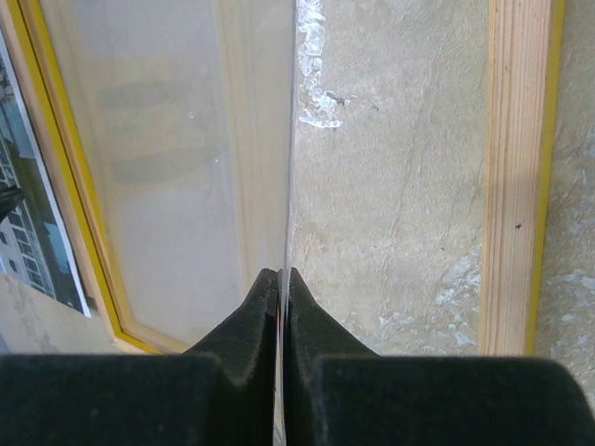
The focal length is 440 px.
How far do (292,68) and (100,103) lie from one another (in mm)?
168

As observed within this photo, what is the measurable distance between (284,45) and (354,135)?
5.2 centimetres

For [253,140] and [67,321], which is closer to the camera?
[253,140]

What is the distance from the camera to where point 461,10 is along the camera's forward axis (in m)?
0.153

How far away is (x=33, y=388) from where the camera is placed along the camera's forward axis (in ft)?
0.103

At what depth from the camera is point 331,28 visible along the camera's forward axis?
18.4 cm

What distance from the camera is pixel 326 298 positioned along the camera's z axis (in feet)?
0.790

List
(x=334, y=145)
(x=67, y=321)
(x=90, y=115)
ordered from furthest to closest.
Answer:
(x=67, y=321) > (x=90, y=115) > (x=334, y=145)

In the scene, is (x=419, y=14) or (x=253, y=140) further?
(x=253, y=140)

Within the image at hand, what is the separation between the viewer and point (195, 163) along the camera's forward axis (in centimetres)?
26.5

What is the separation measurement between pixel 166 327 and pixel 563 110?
1.038ft

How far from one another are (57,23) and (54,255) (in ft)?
0.773

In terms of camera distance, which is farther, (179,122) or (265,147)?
(179,122)

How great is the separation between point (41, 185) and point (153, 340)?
17.8cm

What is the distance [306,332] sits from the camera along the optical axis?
8.8cm

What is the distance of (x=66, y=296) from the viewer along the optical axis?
461 millimetres

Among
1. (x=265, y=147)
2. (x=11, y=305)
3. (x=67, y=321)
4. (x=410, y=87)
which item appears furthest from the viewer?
(x=11, y=305)

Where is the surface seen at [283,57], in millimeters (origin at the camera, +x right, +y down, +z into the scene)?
(-6, -75, 202)

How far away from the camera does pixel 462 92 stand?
16.3 centimetres

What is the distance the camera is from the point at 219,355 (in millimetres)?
76

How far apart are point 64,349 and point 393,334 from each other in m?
0.482

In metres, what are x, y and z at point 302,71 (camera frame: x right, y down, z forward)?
(0.002, -0.068, 0.199)

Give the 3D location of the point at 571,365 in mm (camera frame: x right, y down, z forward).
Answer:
(108, 56, 175)
